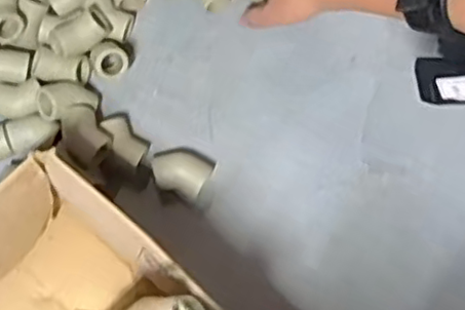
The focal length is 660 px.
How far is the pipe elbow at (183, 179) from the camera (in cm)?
53.6
